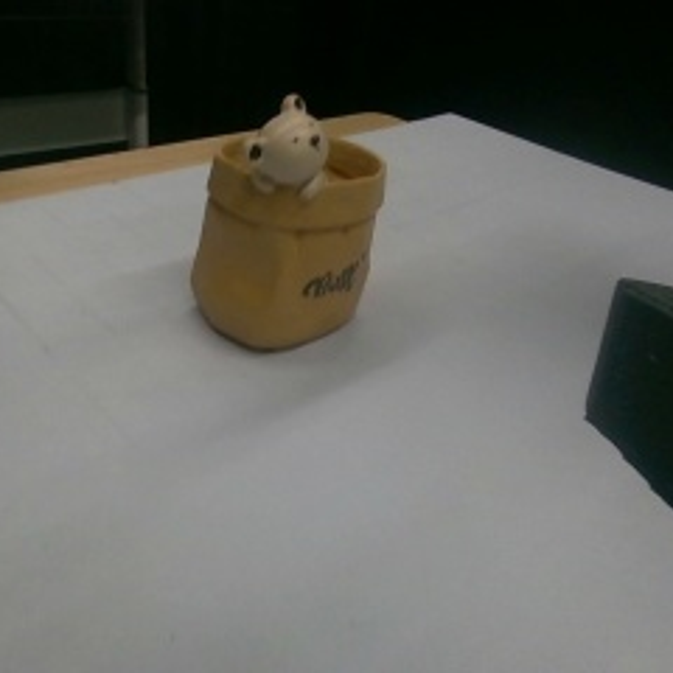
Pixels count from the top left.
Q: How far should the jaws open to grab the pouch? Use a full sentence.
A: To grasp the pouch, the gripper must open about 3.0 inches.
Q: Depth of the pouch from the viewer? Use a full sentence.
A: Measured from the camera, the pouch is 9.7 inches away.
